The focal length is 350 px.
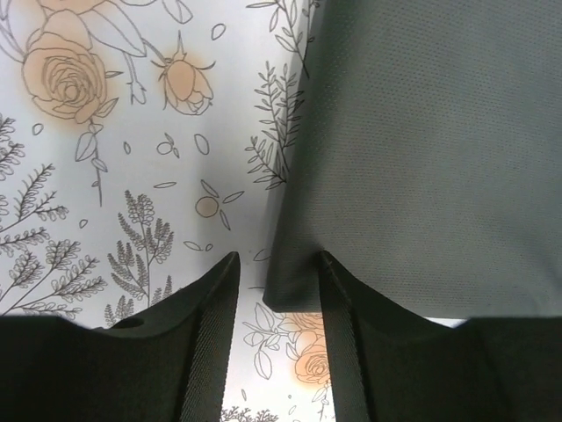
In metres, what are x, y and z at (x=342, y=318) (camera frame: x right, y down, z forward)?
(0.016, 0.027, 0.089)

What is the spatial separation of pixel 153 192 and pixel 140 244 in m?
0.024

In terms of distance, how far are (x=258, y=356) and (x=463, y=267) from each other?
108 mm

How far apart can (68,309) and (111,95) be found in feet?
0.307

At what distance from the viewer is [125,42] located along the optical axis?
0.376 ft

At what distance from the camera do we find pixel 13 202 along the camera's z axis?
128mm

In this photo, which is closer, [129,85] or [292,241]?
[129,85]

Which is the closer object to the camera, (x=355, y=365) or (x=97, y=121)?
(x=355, y=365)

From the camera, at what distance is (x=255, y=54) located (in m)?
0.123

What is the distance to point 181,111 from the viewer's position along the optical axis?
126 millimetres

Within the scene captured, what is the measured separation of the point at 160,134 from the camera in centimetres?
12.8

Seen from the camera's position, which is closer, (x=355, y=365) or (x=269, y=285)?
(x=355, y=365)

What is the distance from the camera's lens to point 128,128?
0.410 ft

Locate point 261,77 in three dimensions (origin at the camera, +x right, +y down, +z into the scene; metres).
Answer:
(-0.007, -0.050, 0.126)

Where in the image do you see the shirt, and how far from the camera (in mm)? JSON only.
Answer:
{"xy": [421, 149], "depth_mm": 135}

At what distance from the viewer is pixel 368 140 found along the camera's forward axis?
0.129m

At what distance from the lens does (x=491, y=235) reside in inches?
6.09

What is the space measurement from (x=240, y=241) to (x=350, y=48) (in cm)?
8.6
